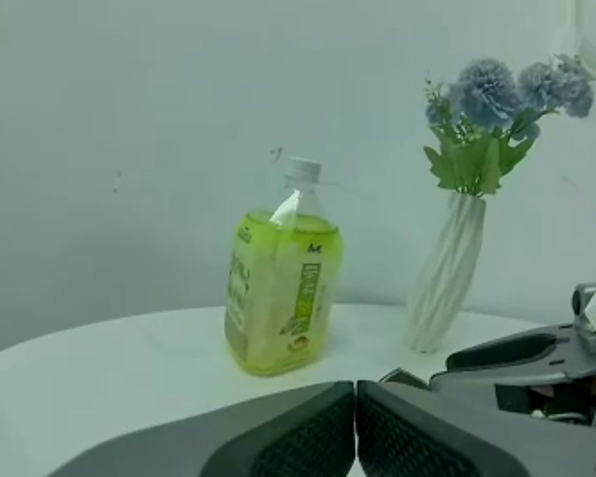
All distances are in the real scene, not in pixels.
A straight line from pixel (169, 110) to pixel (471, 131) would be 40.4 cm long.
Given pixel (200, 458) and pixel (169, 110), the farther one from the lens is pixel (169, 110).
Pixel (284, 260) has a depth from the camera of 21.9 cm.
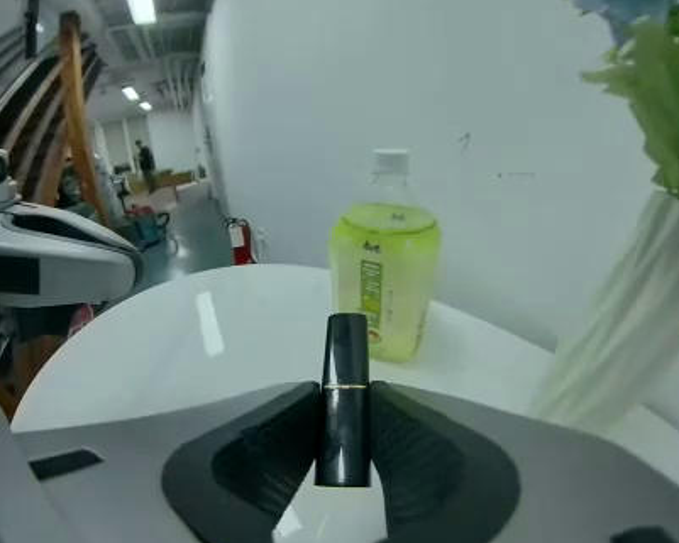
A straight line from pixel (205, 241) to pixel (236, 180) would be 123.6 cm long.
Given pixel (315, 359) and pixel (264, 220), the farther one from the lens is pixel (264, 220).
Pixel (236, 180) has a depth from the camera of 179.1 cm.
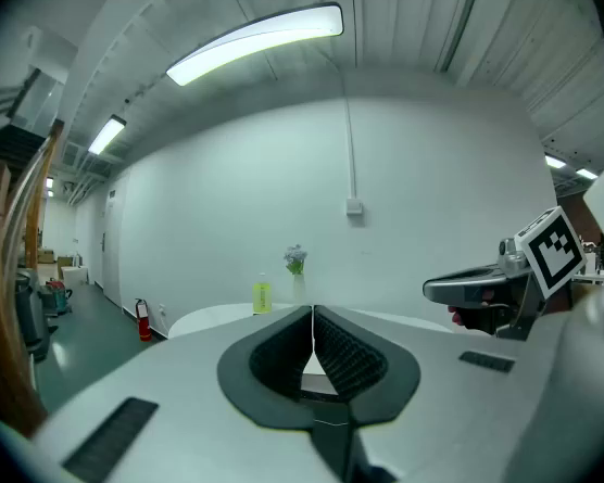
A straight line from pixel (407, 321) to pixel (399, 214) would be 57.5 cm long.
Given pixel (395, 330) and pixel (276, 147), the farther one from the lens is pixel (276, 147).
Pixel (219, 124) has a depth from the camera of 121.2 cm.
